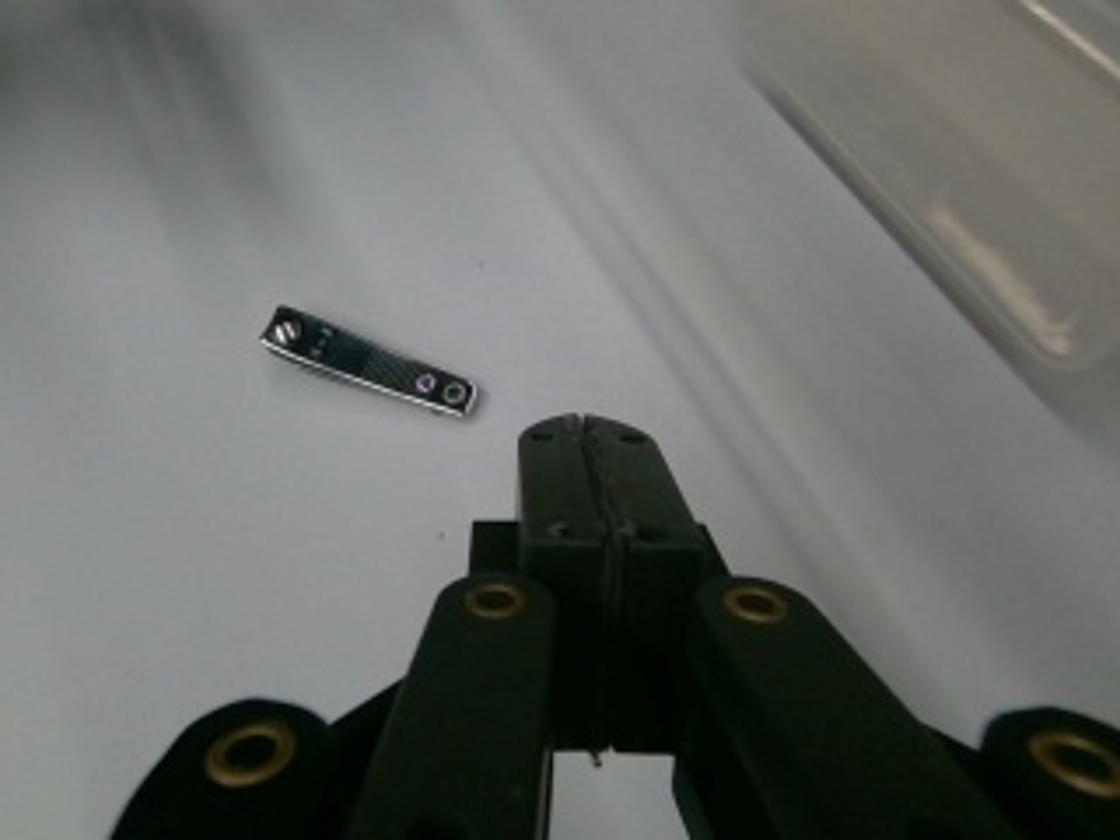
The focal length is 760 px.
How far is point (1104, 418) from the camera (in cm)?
15.6
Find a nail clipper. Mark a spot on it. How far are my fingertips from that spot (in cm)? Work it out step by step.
Where the fingertips would meet: at (562, 477), depth ≈ 11.2 cm
Nail clipper: at (365, 362), depth ≈ 19.0 cm
Forward = object depth − fingertip depth = 19.0 − 11.2 = 7.8 cm
Right of the fingertips ≈ -4.3 cm
Down from the fingertips ≈ -2.3 cm
Straight-line distance = √(forward² + right² + down²) = √(7.8² + (-4.3)² + (-2.3)²) = 9.2 cm
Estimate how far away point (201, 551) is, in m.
0.189
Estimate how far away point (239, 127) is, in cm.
24.4
